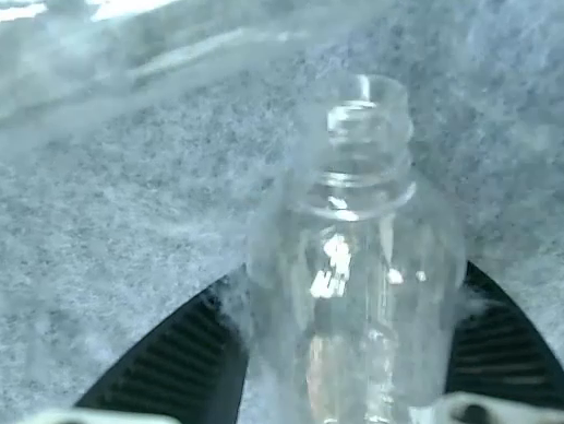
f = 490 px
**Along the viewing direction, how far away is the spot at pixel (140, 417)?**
0.079 m, roughly.

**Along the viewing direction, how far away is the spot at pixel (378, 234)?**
0.100 m, roughly.

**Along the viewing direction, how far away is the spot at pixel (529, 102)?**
0.095 m, roughly.

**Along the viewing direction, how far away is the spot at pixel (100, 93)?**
0.087 m, roughly.

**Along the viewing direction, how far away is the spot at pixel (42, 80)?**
0.084 m, roughly.

